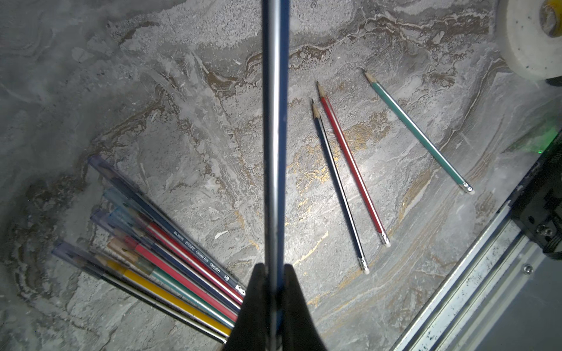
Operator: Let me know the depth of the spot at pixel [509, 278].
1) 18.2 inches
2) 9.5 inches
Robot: 2)
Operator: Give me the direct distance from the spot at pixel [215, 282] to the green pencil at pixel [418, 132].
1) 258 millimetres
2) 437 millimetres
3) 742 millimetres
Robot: 1)
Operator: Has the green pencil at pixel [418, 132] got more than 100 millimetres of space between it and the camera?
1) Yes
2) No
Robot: 1)
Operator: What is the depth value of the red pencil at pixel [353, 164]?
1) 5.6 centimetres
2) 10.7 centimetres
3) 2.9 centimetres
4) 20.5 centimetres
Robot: 4)
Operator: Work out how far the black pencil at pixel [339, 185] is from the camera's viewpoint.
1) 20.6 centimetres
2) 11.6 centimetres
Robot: 1)
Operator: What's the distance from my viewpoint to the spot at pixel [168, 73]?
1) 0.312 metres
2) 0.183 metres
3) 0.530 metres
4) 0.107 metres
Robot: 2)
